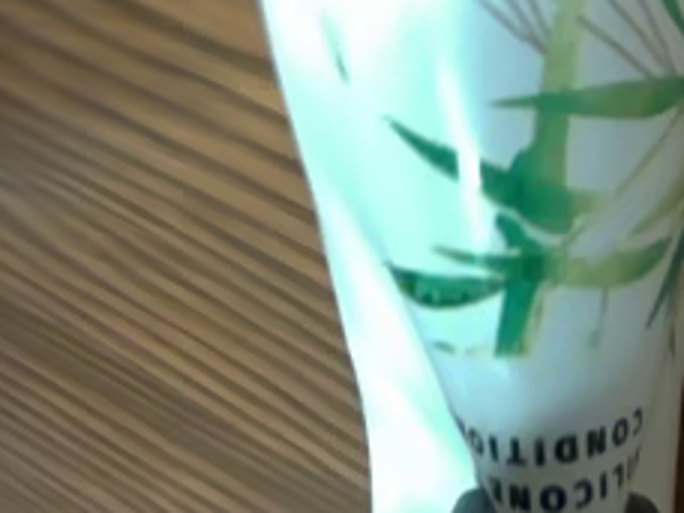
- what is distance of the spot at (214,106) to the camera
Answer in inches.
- 5.6 inches
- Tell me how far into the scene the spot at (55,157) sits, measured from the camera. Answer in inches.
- 6.4 inches
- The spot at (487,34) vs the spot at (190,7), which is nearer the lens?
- the spot at (487,34)
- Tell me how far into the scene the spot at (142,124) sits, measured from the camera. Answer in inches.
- 5.9 inches
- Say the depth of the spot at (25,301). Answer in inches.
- 7.0 inches
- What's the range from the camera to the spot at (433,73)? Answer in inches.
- 3.0 inches
